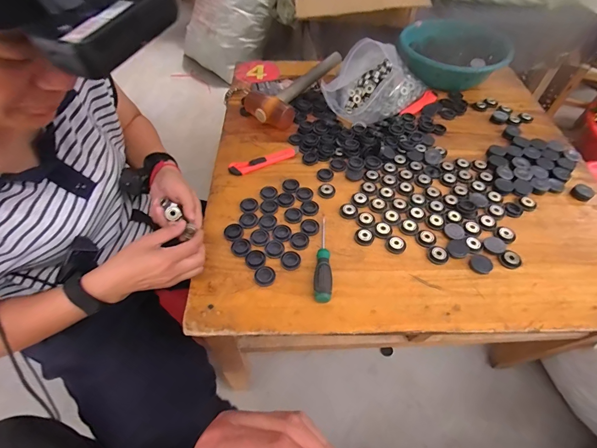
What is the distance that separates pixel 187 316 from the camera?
1.535 ft

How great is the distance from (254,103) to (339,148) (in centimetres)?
21.3

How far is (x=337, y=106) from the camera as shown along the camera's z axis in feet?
2.454

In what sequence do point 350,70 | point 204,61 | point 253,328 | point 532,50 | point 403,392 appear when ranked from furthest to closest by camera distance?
point 204,61 → point 532,50 → point 403,392 → point 350,70 → point 253,328

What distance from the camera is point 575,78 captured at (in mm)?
1250

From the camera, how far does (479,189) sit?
607 mm

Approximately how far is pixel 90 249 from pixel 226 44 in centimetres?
153.7

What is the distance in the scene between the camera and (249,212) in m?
0.576

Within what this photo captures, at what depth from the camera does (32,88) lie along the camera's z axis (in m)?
0.285

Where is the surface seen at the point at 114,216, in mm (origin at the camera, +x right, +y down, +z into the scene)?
(-307, -13, 540)

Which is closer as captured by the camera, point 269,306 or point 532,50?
point 269,306

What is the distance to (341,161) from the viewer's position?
25.66 inches

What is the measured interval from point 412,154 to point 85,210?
1.933ft

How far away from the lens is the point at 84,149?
1.556 feet

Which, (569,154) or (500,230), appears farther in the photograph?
(569,154)

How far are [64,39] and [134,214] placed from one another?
0.438 metres

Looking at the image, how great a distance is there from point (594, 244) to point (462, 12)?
3.350ft

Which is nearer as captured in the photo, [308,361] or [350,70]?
[350,70]

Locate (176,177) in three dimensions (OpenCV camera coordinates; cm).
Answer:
(-19.4, -7.3, 51.5)

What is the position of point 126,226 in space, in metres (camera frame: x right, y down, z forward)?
(-0.309, 0.005, 0.582)

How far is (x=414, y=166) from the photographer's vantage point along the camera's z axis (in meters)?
0.646

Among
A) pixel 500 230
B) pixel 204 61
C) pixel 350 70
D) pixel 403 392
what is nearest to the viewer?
pixel 500 230

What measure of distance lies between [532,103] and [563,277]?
0.495 meters
